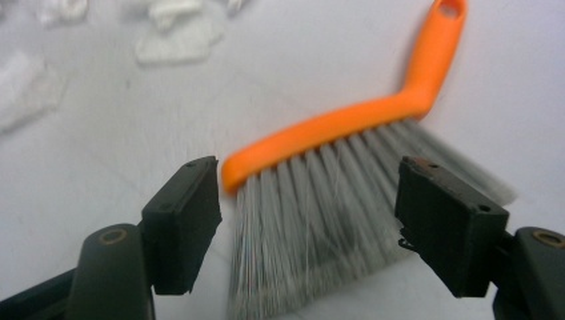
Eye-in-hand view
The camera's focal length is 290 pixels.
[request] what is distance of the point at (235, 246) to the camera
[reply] ~139 mm.
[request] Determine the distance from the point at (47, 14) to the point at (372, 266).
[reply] ~256 mm.
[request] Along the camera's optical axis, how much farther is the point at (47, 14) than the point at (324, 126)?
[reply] ~44 mm.
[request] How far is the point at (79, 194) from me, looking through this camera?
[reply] ~149 mm.
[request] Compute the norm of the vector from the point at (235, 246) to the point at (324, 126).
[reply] ~75 mm.
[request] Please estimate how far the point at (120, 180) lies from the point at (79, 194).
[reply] ~21 mm.
